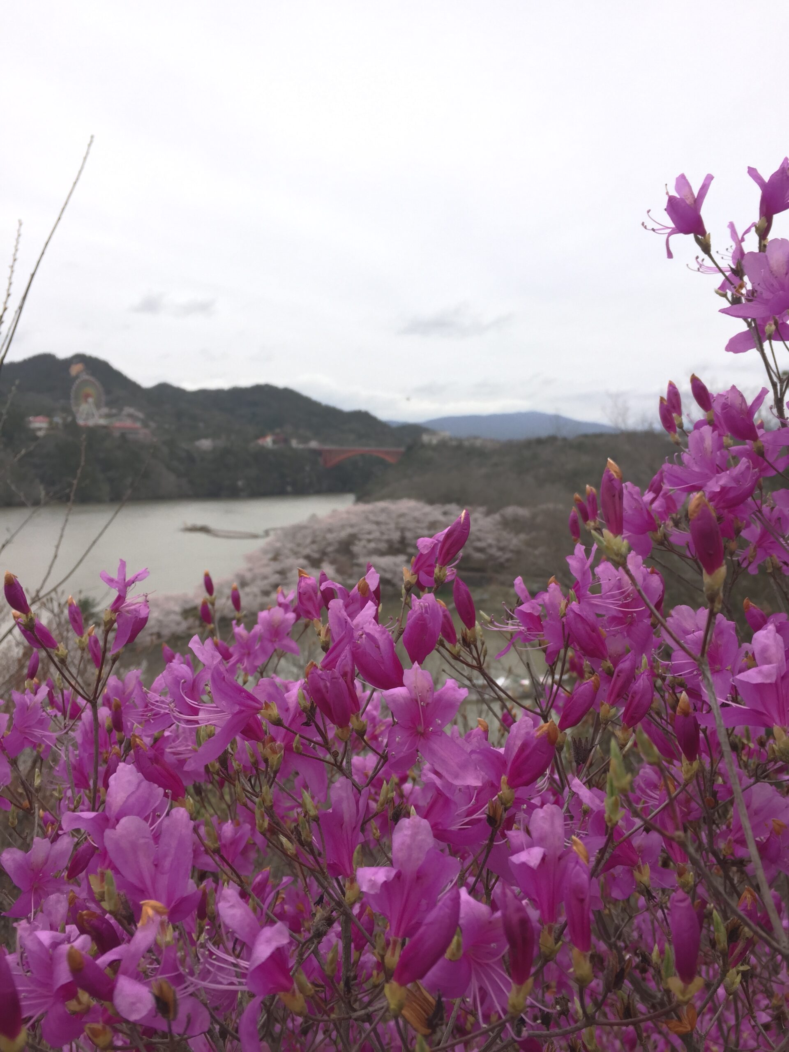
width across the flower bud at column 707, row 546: 10 mm
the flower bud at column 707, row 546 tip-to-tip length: 41 mm
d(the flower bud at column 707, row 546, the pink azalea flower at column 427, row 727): 120 mm
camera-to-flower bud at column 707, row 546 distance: 256 mm
